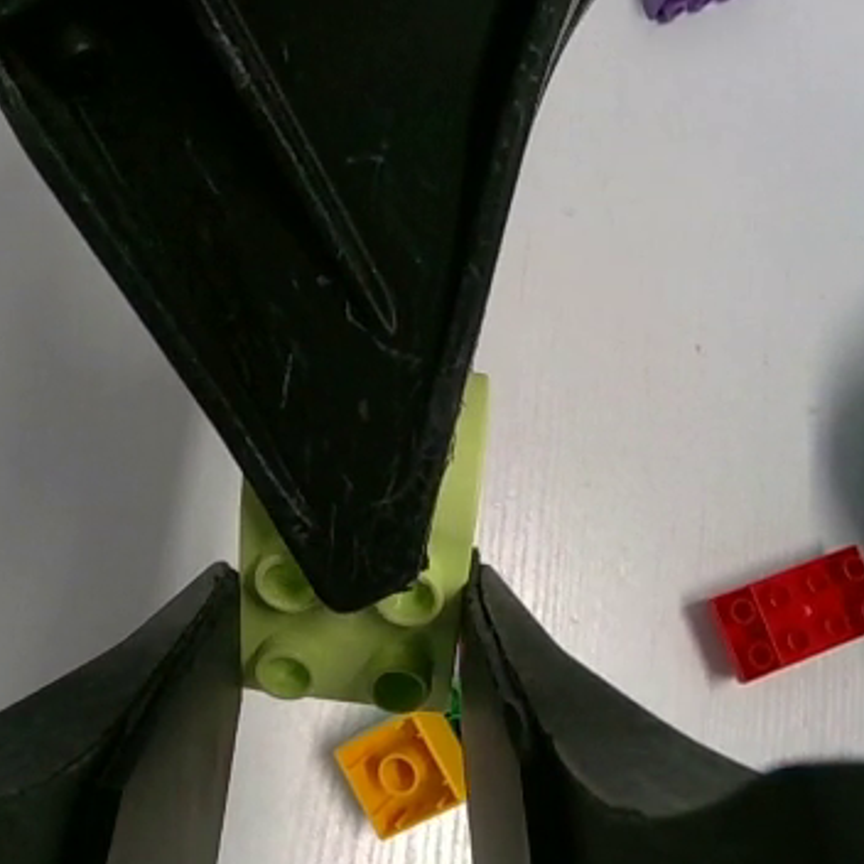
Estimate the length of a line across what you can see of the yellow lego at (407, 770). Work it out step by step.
Actual size: about 3.0 cm
Edges: (385, 726), (430, 816)
Apparent size = sqrt((430 - 385)^2 + (816 - 726)^2) = 101 px
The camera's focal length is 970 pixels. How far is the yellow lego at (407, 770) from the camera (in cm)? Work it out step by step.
Distance = focal length * actual size / apparent size = 970 * 3.0 / 101 = 28.8 cm
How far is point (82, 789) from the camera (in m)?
0.07
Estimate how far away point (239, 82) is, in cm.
9.7
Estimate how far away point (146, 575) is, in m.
0.33
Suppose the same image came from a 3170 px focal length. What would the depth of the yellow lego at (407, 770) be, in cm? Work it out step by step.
Distance = focal length * actual size / apparent size = 3170 * 3.0 / 101 = 94.2 cm
